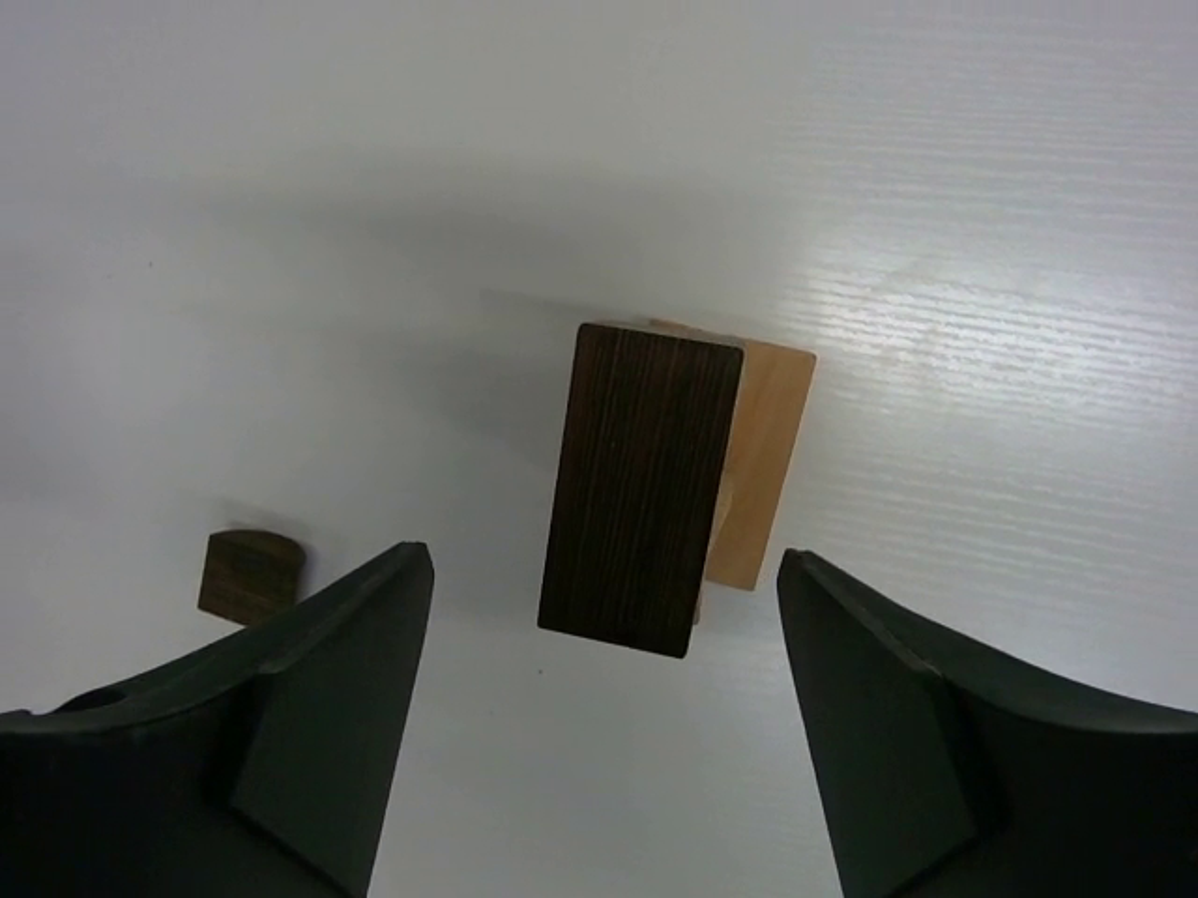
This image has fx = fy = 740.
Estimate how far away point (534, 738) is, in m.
0.27
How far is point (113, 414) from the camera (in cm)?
26.8
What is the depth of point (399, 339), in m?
0.24
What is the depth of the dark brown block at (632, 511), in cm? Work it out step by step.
Actual size ≈ 5.9 cm
Opposite edges: (611, 642), (663, 332)
Apparent size = sqrt((663 - 611)^2 + (642 - 332)^2) = 314 px
Distance = focal length * actual size / apparent size = 740 * 5.9 / 314 = 13.9 cm
